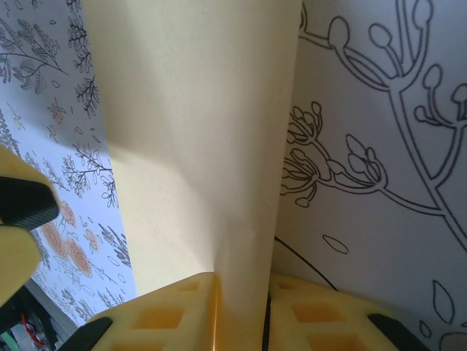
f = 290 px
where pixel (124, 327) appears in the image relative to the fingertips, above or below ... Below.
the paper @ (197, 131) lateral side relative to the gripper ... Left.
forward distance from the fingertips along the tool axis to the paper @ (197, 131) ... 1.3 centimeters.
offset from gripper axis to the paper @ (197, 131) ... 1.2 centimeters to the left; 4.7 centimeters up.
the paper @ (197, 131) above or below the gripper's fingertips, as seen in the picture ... Above.
